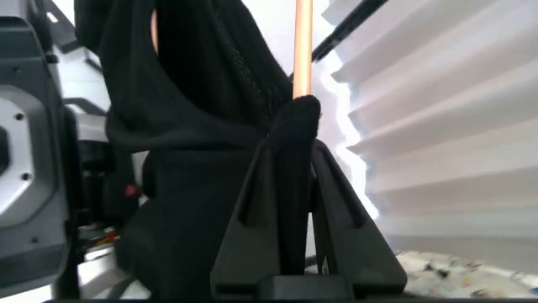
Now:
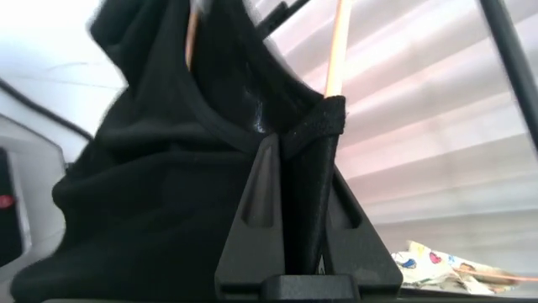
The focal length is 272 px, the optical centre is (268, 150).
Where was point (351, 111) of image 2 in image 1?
[456, 102]
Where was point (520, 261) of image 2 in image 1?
out of view
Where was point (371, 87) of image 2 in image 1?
[485, 72]
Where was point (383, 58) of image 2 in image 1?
[504, 36]
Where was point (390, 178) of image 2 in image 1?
[507, 183]
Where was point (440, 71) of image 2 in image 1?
out of view
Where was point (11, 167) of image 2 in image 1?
[134, 161]
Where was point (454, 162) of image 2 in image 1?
out of view
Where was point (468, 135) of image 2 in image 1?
out of view
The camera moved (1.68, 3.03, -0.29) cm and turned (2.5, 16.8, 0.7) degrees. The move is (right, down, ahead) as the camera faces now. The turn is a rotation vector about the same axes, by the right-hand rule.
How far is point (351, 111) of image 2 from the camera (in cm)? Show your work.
In image 1: (456, 102)
Lens distortion: small
Without the rotation = (456, 102) rotated by (-2.5, -16.8, -0.7) degrees = (354, 118)
Disparity in y = 118 − 111 = 7 px, too small to triangulate
Estimated depth ≈ 117.8 cm
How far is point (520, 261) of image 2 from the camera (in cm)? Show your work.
In image 1: out of view, so can't triangulate
Estimated depth ≈ 78.6 cm
